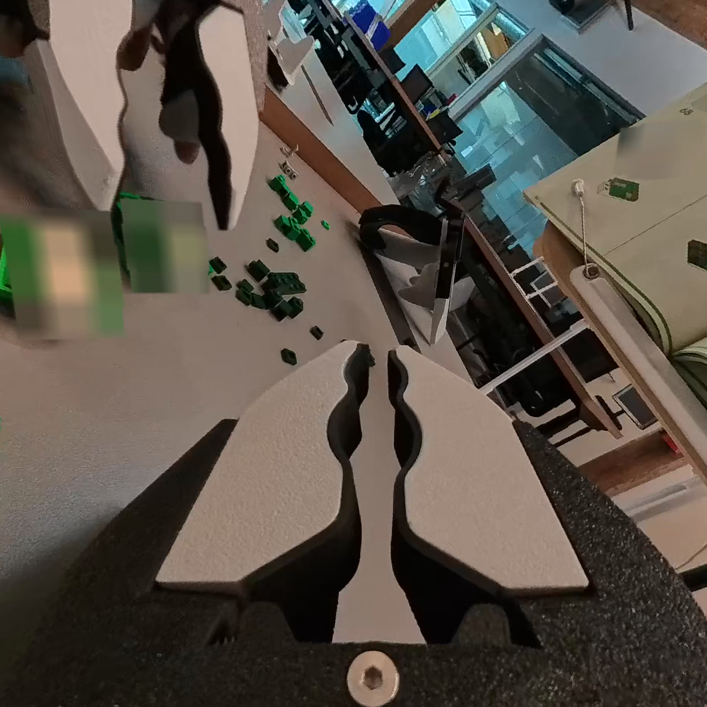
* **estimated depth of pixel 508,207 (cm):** 480.1
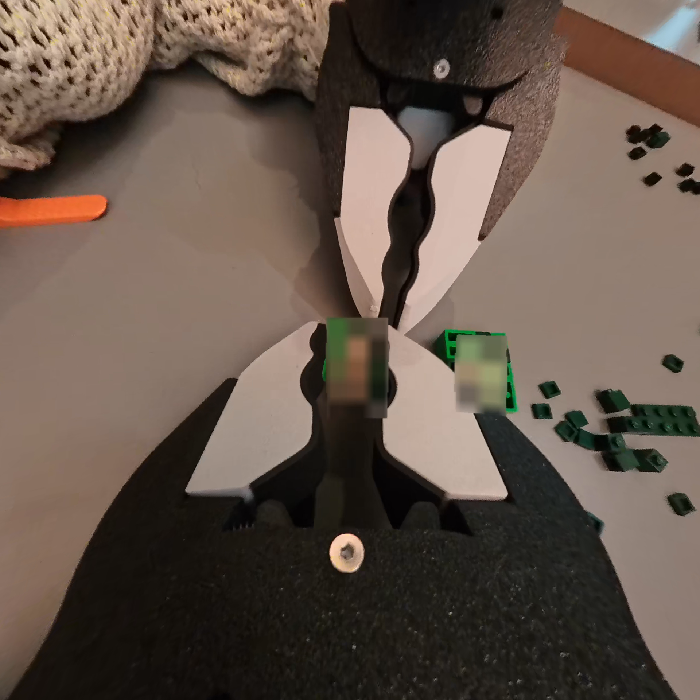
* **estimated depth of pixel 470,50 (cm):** 10.5
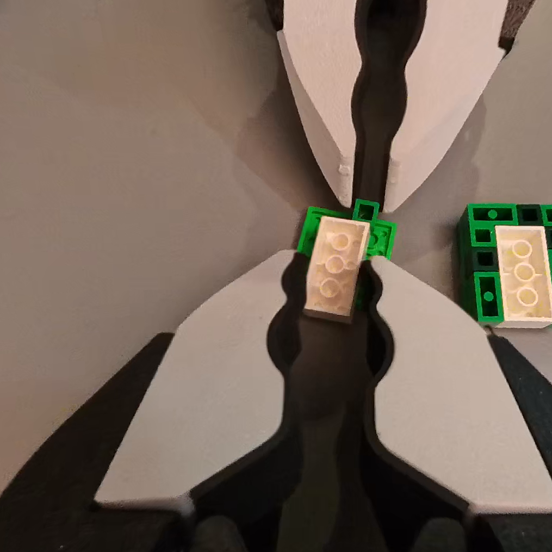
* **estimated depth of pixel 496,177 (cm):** 15.9
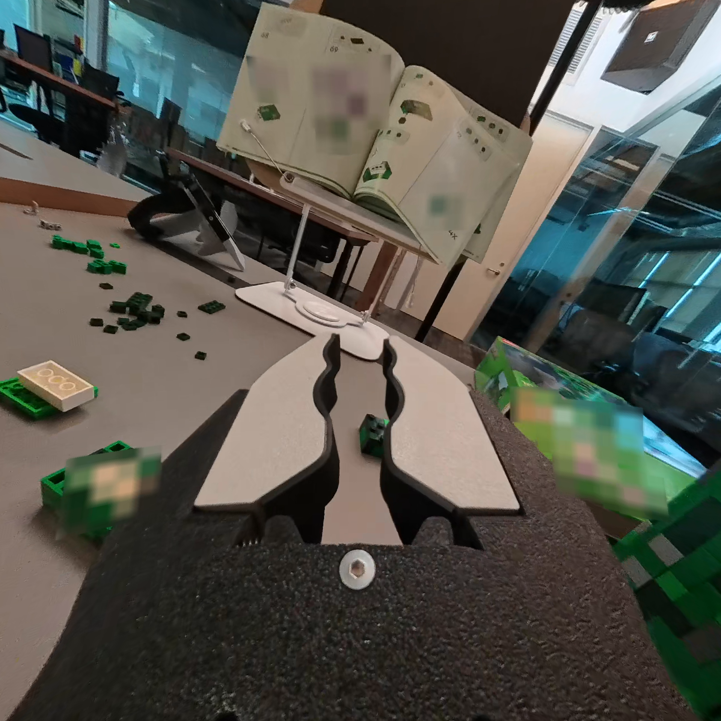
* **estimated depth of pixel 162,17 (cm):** 367.4
